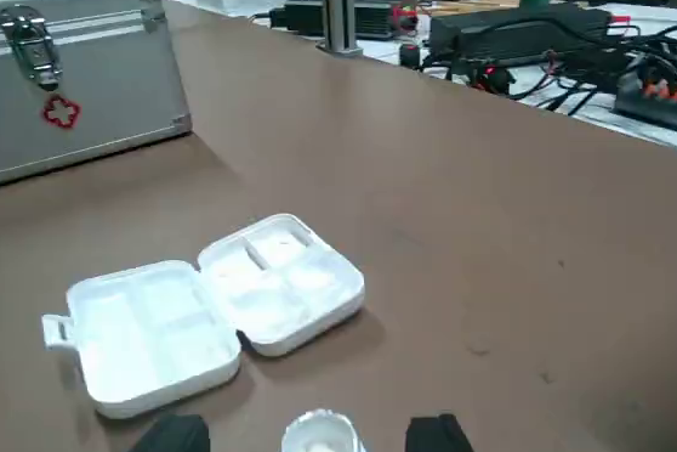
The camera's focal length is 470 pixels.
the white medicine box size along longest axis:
153 mm
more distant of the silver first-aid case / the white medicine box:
the silver first-aid case
